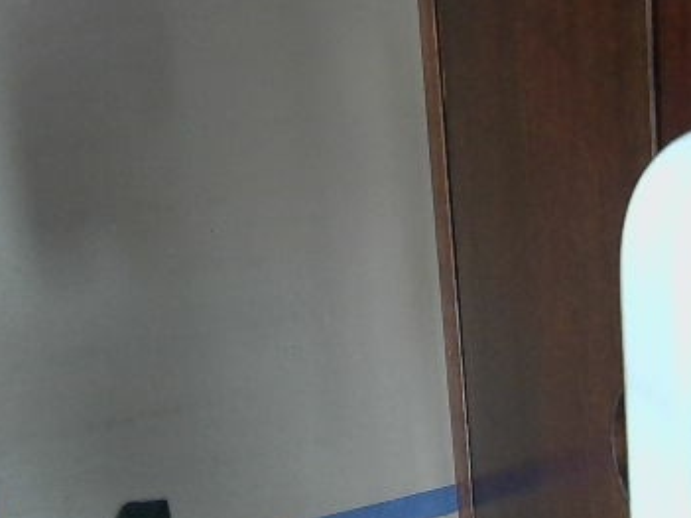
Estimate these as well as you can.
From the camera, how far is point (258,428)?
[A] 28 centimetres
[B] 62 centimetres
[A]
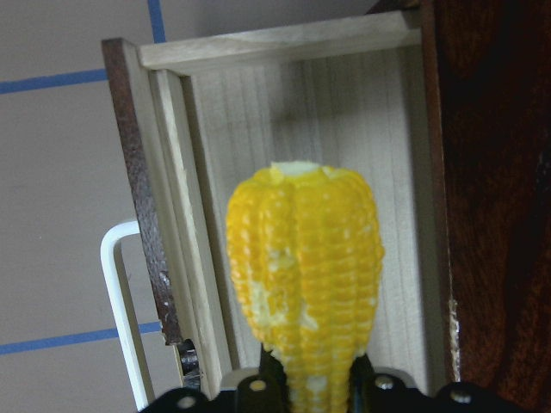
From the camera, how far is point (77,177)?
[A] 77 centimetres
[B] 17 centimetres
[C] 166 centimetres
[D] 36 centimetres
[D]
